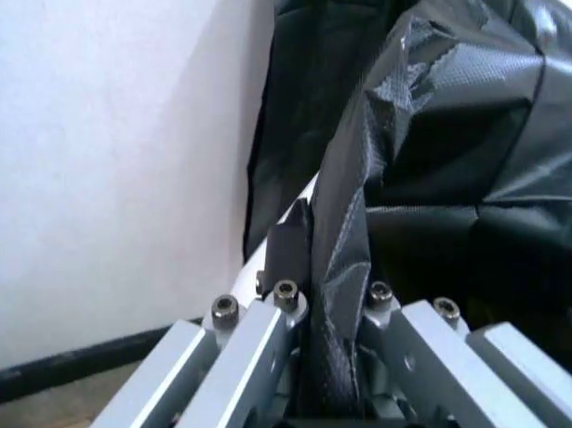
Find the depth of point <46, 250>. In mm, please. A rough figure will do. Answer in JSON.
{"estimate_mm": 343}
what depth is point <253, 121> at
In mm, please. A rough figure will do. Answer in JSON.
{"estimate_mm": 368}
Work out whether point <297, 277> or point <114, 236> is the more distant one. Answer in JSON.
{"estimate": "point <114, 236>"}
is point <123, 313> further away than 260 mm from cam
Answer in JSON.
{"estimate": true}
